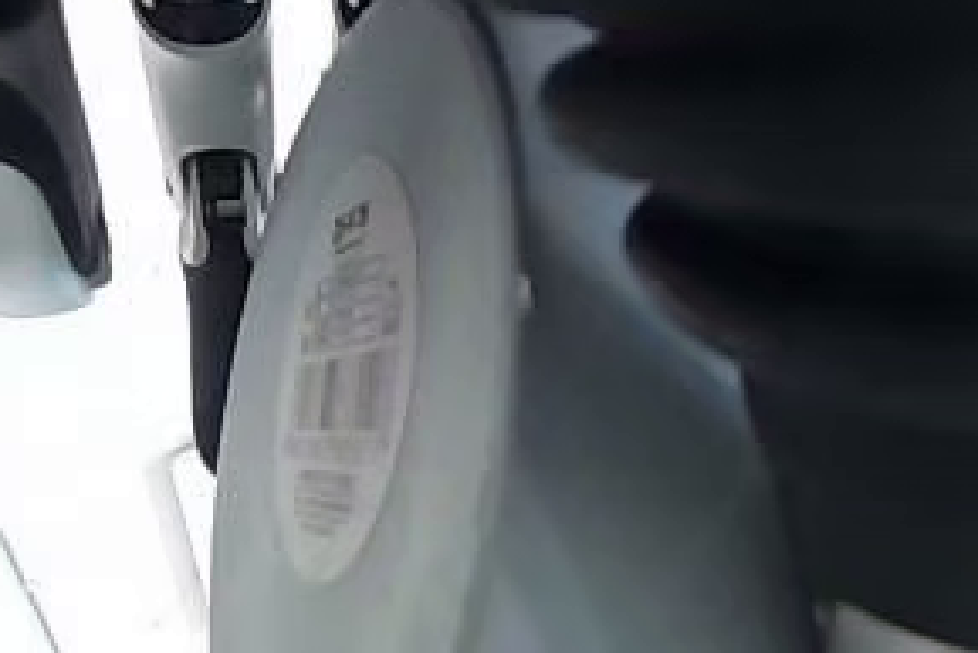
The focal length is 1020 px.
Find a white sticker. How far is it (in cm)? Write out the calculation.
Pixel: (353, 312)
Edge pixels: (320, 581), (377, 162)
Apparent size = sqrt((377 - 320)^2 + (581 - 162)^2) = 423 px
Physical size ≈ 4.1 cm
Depth = focal length * physical size / apparent size = 1020 * 4.1 / 423 = 9.9 cm
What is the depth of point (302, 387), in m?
0.110
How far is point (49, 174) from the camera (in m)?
0.128
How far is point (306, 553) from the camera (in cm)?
10.2
